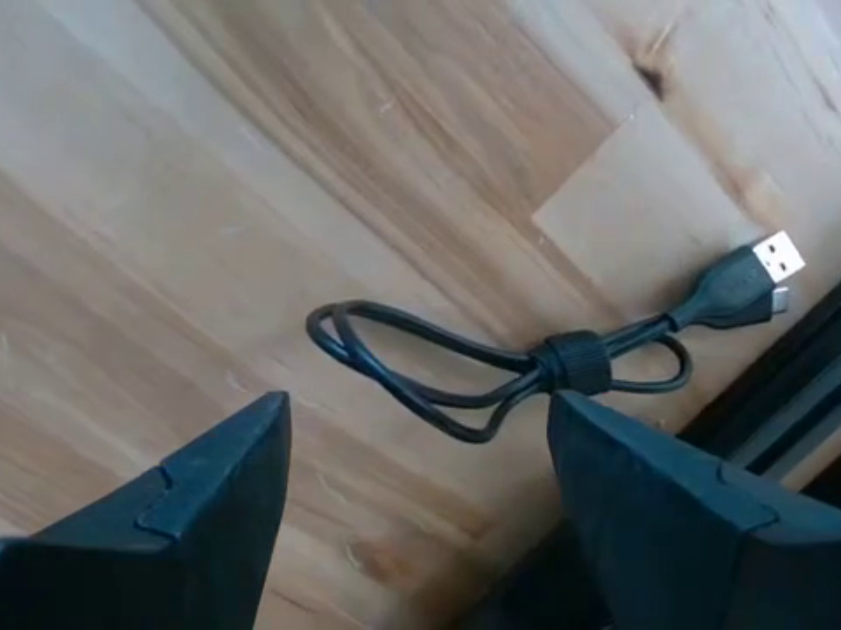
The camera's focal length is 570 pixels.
The z-distance from the camera to the plug at (x=736, y=298) is 16.3cm.
The longest visible dimension of the plug at (x=736, y=298) is 4.2cm.
